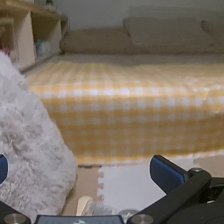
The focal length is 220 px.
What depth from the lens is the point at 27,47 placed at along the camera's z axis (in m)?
0.88

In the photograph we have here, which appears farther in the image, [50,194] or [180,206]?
[50,194]

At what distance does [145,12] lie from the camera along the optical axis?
1.79 m

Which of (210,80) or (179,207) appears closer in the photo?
(179,207)

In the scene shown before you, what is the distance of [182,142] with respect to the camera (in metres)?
0.60

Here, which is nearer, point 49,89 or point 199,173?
point 199,173

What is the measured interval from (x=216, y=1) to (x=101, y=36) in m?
1.26

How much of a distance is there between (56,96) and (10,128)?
209 mm

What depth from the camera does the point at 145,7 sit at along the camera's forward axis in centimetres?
177.0

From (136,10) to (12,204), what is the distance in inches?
73.22

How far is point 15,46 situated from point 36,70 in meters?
0.19

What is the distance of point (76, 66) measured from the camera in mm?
899

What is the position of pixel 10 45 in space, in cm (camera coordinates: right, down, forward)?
(-43.5, -29.0, 83.3)

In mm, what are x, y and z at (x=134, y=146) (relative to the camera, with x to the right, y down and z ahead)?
(65, 98, 603)

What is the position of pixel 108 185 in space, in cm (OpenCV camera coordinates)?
(-0.5, 18.9, 53.0)

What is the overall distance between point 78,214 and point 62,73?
1.475 ft

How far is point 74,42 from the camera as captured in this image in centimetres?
152.2

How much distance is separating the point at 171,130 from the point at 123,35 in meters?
1.20

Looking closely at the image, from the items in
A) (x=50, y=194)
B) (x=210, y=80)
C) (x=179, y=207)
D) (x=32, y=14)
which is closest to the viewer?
(x=179, y=207)

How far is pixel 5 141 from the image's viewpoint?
0.32 metres

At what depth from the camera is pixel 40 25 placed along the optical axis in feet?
4.76

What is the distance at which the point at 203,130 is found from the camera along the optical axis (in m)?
0.57

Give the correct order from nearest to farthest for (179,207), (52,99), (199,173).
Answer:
(179,207) < (199,173) < (52,99)
